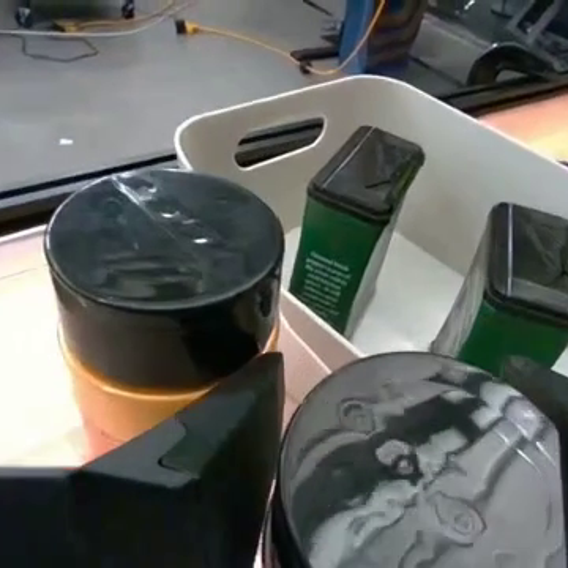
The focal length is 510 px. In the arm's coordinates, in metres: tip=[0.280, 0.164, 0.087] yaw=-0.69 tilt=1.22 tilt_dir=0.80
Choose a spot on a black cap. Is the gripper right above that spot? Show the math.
Black cap: at (163, 317)
Spot straight below the gripper: (311, 557)
Gap right in the image ≈ -0.044 m
Gap up in the image ≈ -0.005 m, ignoring height (the point only appears above the landing spot because of the viewpoint)
Image right, in the arm's axes = (cos(yaw), sin(yaw)) = (cos(-0.69), sin(-0.69)) = (0.771, -0.637)
Image up, in the arm's axes = (-sin(yaw), cos(yaw)) = (0.637, 0.771)
Move = gap right × image right + gap up × image up = -0.044 × (0.771, -0.637) + (-0.005) × (0.637, 0.771) = (-0.037, 0.024) m
New position = tip + move = (0.280, 0.164) + (-0.037, 0.024) = (0.243, 0.188) m
Distance to move = √((-0.037)² + 0.024²) = 0.044 m
Lined up (within 0.02 m)? 0.044 ≥ 0.02, so no
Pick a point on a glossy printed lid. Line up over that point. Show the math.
Glossy printed lid: at (423, 459)
Spot straight below the gripper: (311, 557)
Gap right in the image ≈ 0.000 m
Gap up in the image ≈ -0.028 m, ignoring height (the point only appears above the landing spot because of the viewpoint)
Image right, in the arm's axes = (cos(yaw), sin(yaw)) = (cos(-0.69), sin(-0.69)) = (0.771, -0.637)
Image up, in the arm's axes = (-sin(yaw), cos(yaw)) = (0.637, 0.771)
Move = gap right × image right + gap up × image up = 0.000 × (0.771, -0.637) + (-0.028) × (0.637, 0.771) = (-0.018, -0.022) m
New position = tip + move = (0.280, 0.164) + (-0.018, -0.022) = (0.262, 0.142) m
Distance to move = √((-0.018)² + (-0.022)²) = 0.028 m
Already lined up (within 0.02 m)? 0.028 ≥ 0.02, so no
